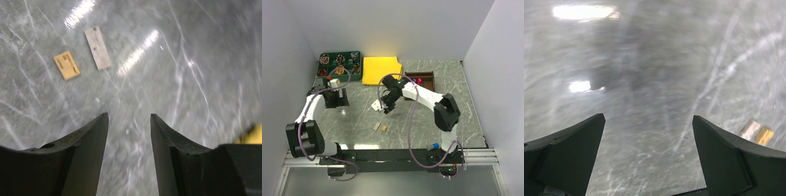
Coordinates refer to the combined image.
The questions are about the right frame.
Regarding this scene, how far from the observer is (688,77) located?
0.234 m

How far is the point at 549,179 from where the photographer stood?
74 mm

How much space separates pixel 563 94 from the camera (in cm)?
20.2

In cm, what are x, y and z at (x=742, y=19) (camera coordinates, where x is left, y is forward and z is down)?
(-12.2, 21.9, -11.0)

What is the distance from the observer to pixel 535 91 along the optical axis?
193 mm

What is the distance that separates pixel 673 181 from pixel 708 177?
0.238 metres

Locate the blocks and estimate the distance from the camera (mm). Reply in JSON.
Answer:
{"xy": [763, 136], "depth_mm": 308}

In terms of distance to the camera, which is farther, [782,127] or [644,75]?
[782,127]

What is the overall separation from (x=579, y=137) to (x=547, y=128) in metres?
0.149

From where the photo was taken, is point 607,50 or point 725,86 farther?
point 725,86

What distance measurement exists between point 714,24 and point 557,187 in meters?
0.235

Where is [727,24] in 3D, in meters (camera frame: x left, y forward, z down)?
(-0.099, 0.216, -0.102)

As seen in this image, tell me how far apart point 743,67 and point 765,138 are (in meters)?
0.161

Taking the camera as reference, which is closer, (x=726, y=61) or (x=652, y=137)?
(x=726, y=61)

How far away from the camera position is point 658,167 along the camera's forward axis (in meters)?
0.291

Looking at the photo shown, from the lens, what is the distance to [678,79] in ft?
0.759

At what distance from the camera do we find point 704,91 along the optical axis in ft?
0.820

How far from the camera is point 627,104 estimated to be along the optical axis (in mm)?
228
